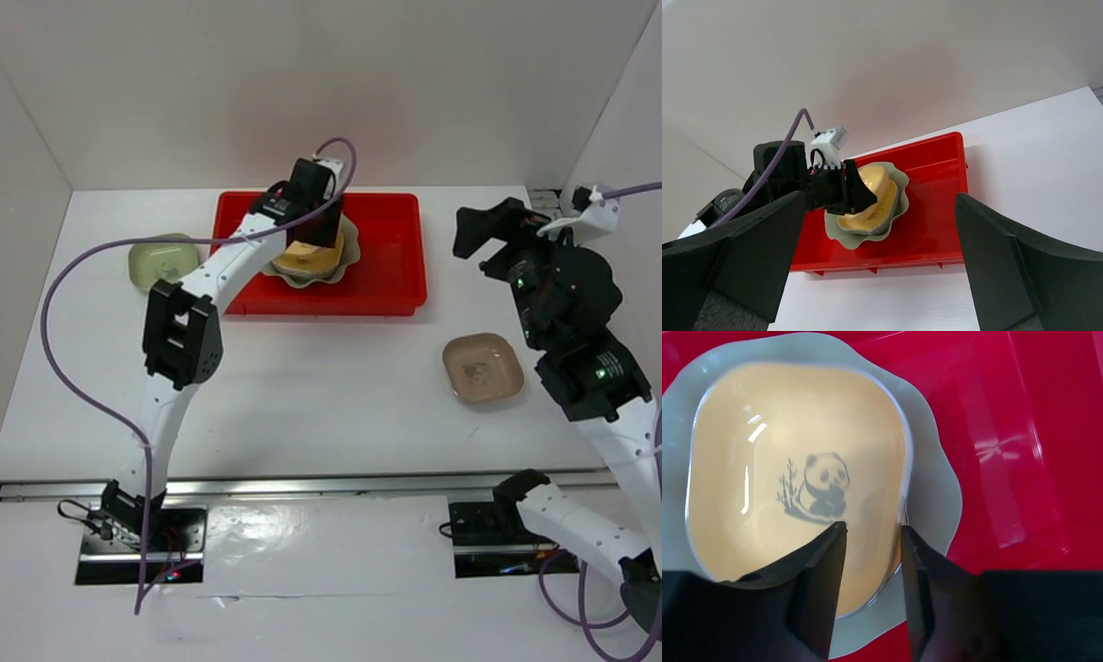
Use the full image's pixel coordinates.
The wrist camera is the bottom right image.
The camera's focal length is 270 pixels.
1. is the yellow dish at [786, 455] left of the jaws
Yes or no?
Yes.
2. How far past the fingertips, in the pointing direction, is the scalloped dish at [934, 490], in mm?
51
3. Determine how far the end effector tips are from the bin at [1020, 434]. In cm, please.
19.1
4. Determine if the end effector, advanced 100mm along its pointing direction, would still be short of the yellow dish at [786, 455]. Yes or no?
No.
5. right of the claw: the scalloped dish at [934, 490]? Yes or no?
Yes.
